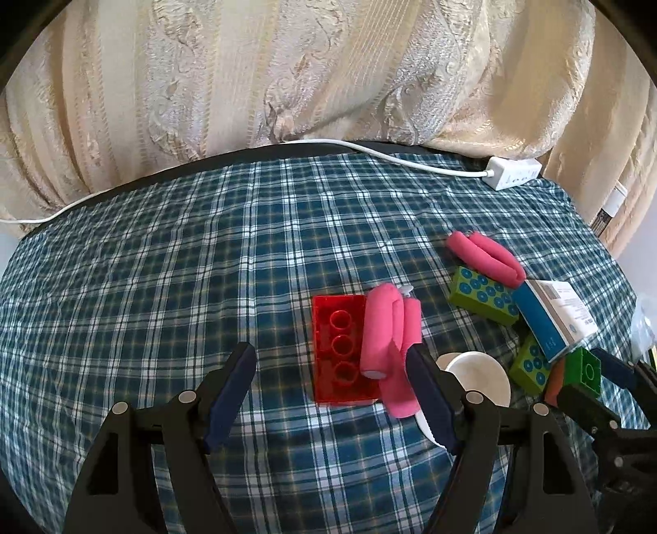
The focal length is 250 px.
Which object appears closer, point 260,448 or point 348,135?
point 260,448

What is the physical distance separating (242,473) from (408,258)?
0.640 ft

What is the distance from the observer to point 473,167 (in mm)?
331

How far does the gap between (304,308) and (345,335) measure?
1.90 inches

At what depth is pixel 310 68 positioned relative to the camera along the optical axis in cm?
23.1

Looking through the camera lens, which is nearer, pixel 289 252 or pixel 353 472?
pixel 353 472

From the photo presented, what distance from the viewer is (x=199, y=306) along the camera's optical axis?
167 millimetres

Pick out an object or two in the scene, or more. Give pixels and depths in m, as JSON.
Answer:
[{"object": "red block", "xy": [339, 353], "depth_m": 0.126}, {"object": "folded pink foam roller", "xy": [390, 345], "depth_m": 0.120}, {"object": "blue plaid cloth", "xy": [205, 267], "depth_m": 0.189}]

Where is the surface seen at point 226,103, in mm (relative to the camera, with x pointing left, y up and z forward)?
(133, 226, 249)

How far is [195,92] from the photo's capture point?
0.22 metres

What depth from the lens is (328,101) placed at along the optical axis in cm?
26.4

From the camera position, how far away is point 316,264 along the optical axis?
19.6 cm

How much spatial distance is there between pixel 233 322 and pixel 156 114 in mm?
304

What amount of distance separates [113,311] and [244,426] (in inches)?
6.03

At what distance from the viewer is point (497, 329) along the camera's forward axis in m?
0.16

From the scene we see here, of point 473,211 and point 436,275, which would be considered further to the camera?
point 473,211

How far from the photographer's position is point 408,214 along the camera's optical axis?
24.1cm

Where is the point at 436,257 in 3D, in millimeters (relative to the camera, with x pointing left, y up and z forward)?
(-93, 18, 206)
